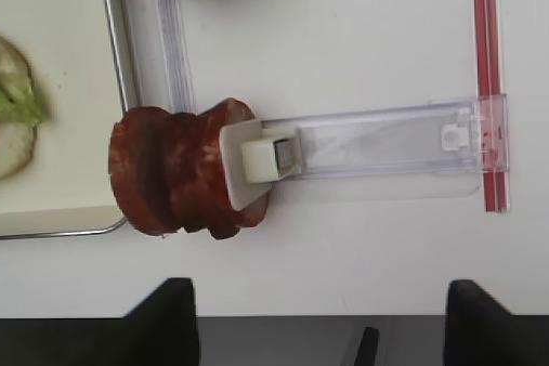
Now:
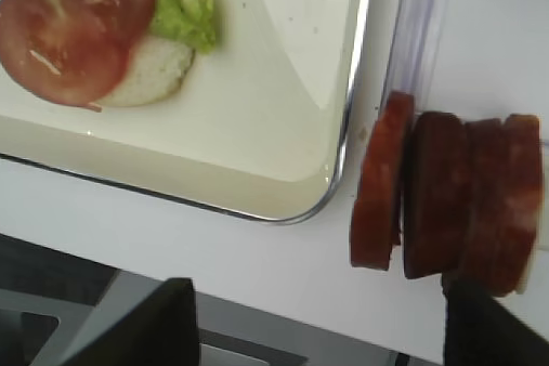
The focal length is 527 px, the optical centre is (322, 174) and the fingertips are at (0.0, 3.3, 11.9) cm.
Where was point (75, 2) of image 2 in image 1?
out of view
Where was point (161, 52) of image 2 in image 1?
[7, 133]
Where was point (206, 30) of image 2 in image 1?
[29, 108]
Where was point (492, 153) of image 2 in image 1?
[199, 126]
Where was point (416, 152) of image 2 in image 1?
[161, 141]
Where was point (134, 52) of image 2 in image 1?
out of view
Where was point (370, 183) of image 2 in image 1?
[117, 163]
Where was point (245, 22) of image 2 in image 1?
[63, 97]
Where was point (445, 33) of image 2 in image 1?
[192, 65]
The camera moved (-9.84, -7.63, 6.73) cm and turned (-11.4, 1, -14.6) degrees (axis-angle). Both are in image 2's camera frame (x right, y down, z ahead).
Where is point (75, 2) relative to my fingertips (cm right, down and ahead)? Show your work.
Same point in image 1: out of view, so can't triangulate
Depth ≈ 21.1 cm
Right of the camera = (x - centre x) * depth / focal length = (75 - 322) * 21.1 / 527 = -9.9 cm
Down from the camera = (y - centre y) * depth / focal length = (2 - 174) * 21.1 / 527 = -6.9 cm
From the fingertips = (right, down, depth) - fingertips = (-9.9, -6.9, 21.1) - (0.0, 3.3, 11.9) = (-9.9, -10.2, 9.2) cm
Would closing now pinch that exact spot? no
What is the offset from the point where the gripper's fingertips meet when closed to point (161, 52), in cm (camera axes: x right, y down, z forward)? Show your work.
Same point in image 1: (7, 133)
Lens distortion: small
Corrected for the turn = (7, 133) rotated by (11.4, -1, 14.6) degrees = (13, -62)
Parallax in x = 13 - 161 = -148 px
Pixels from centre = 13 - 322 = -309 px
Depth = (focal length * move right - pixels from centre * move ahead) / parallax = (527 * (-9.84) - (-309) * 6.73) / (-148) = (-5185.68 - (-2079.57)) / (-148) = -3106.11 / (-148) = 21.0 cm
Right of the camera = (x - centre x) * depth / focal length = (161 - 322) * 21.0 / 527 = -6.4 cm
Down from the camera = (y - centre y) * depth / focal length = (52 - 174) * 21.0 / 527 = -4.9 cm
From the fingertips = (right, down, depth) - fingertips = (-6.4, -4.9, 21.0) - (0.0, 3.3, 11.9) = (-6.4, -8.2, 9.1) cm
Would closing now pinch that exact spot? no
